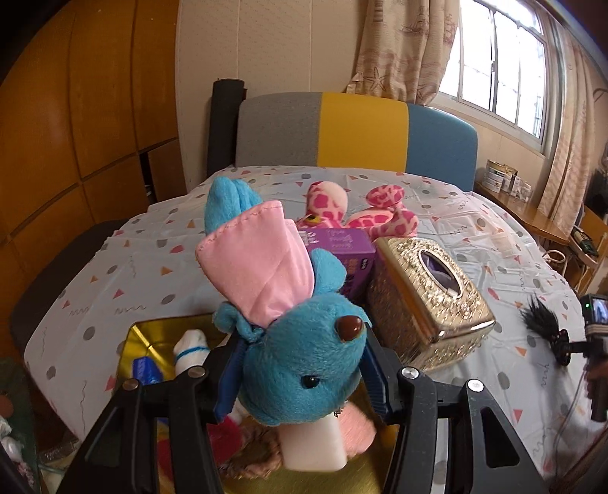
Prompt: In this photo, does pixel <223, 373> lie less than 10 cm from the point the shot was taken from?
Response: Yes.

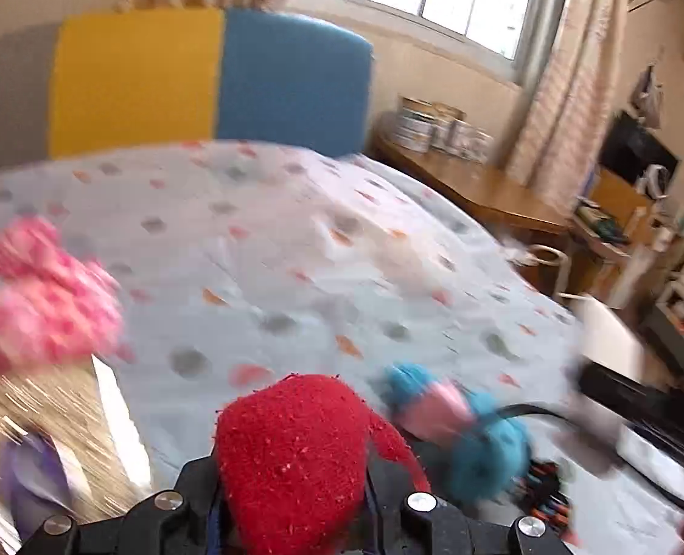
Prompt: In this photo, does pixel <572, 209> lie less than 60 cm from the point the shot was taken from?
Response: No.

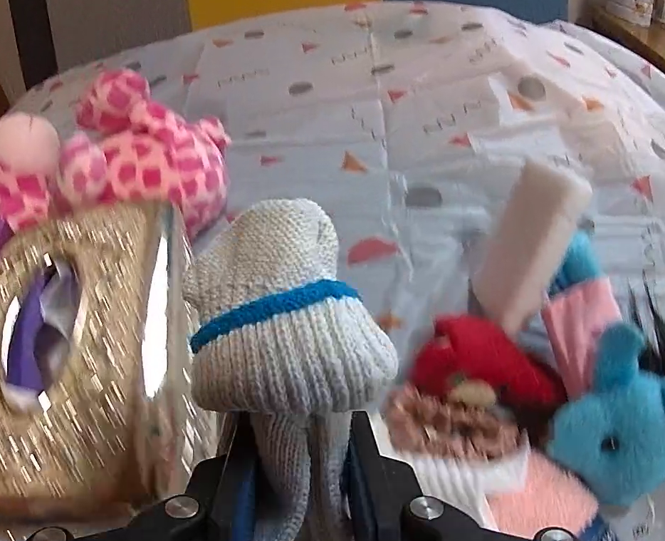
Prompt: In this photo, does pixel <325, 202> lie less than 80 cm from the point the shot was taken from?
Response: Yes.

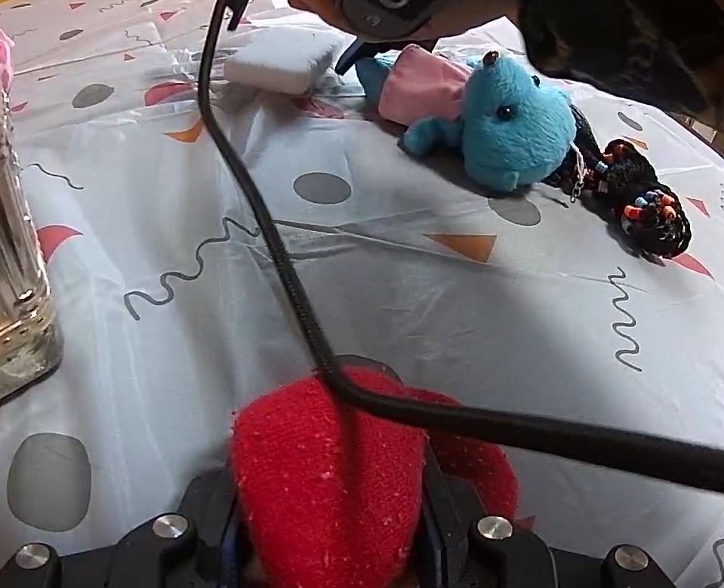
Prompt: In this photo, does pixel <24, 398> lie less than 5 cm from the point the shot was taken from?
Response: No.

